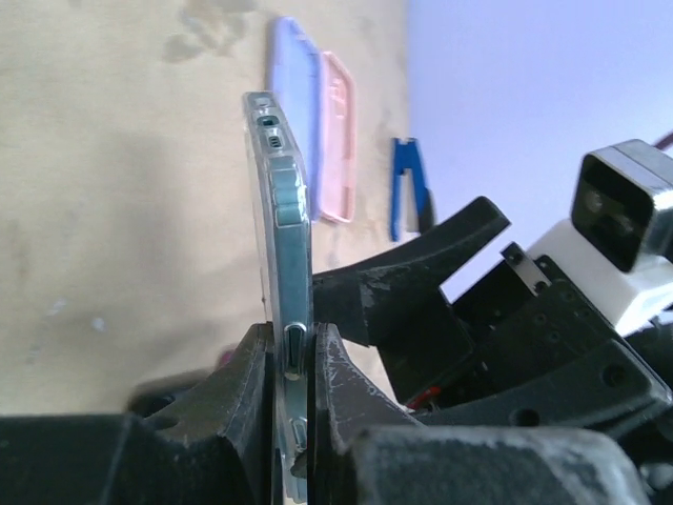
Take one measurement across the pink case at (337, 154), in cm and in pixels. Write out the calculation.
Real size ≈ 16.5 cm
Edges: (336, 221), (340, 62)
Size in pixels = √((340 - 336)² + (221 - 62)²) = 159 px
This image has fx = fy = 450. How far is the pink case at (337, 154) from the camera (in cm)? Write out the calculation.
Distance = focal length × real size / size in pixels = 450 × 16.5 / 159 = 46.7 cm
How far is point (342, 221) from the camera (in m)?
0.453
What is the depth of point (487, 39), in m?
0.736
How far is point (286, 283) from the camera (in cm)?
11.4
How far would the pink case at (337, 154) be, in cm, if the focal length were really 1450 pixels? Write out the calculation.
Distance = focal length × real size / size in pixels = 1450 × 16.5 / 159 = 150.5 cm
